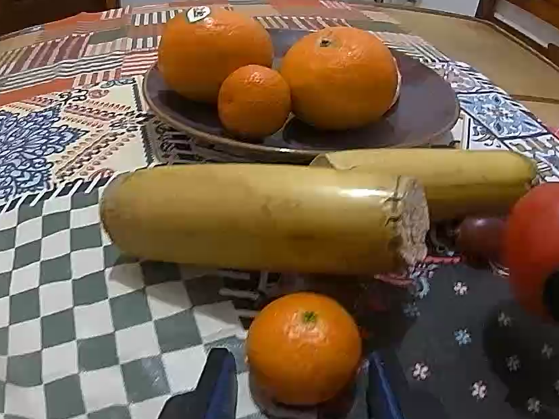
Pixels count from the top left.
Input: Kindly provide the distance between the small mandarin at (304, 348) and the dark plate at (429, 108). Use millimetres. No need to be exact.
Output: ~190 mm
Input: I'm about to grab the small mandarin. How wide is it (millimetres)? No need to be exact.
Output: ~33 mm
Input: How far back from the lens is the small mandarin (millimetres)? No need to be exact.
Output: ~110 mm
Input: From where this photo was taken, how far away is the dark plate (millimetres)? No need to be exact.
Output: ~240 mm
